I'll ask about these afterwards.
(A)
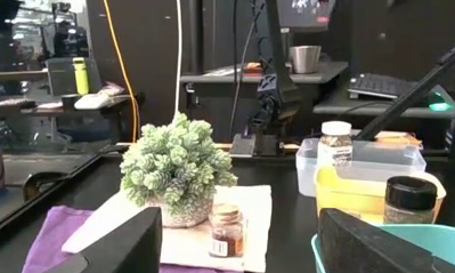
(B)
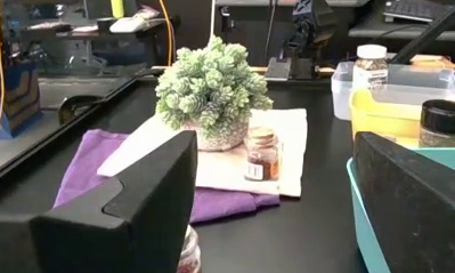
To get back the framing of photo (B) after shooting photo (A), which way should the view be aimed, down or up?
down
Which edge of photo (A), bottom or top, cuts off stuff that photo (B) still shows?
bottom
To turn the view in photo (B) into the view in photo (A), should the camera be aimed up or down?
up
